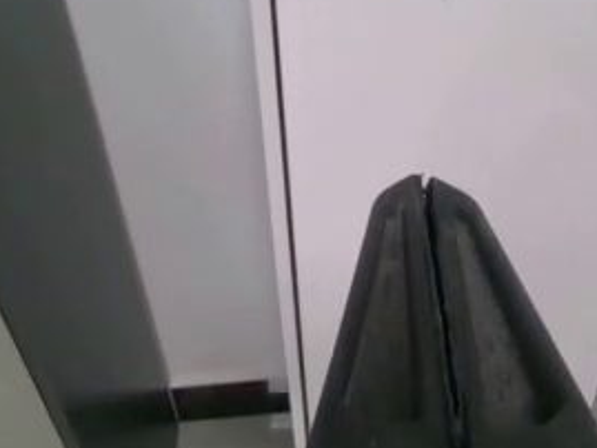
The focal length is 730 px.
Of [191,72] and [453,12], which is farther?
[191,72]

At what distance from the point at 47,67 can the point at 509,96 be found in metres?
0.364

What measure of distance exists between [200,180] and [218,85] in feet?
0.376

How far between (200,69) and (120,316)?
261 mm

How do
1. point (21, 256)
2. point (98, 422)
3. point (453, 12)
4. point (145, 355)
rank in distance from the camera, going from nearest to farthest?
point (453, 12)
point (21, 256)
point (98, 422)
point (145, 355)

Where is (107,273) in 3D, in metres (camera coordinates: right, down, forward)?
(-0.182, 0.048, 0.716)

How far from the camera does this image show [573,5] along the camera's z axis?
0.353m

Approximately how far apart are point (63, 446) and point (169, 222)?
0.970 ft

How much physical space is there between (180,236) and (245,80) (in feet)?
0.683

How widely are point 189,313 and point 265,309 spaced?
0.092 m

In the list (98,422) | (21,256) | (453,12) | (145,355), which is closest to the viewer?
(453,12)

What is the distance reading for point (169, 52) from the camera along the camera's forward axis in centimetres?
67.7

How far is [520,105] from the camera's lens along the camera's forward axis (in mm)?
389

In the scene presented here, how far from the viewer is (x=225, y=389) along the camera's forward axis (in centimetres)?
98.8

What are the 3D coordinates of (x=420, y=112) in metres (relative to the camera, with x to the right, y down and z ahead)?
(0.065, -0.060, 0.386)

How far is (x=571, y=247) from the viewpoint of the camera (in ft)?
1.533

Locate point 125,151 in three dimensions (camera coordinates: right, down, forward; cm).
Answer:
(-17.1, -7.1, 74.4)

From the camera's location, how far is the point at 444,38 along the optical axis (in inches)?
14.11

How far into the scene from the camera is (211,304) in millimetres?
895

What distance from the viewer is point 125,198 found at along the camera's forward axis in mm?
782

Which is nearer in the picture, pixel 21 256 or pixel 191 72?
pixel 21 256

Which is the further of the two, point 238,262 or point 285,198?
point 238,262

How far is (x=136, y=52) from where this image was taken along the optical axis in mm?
676
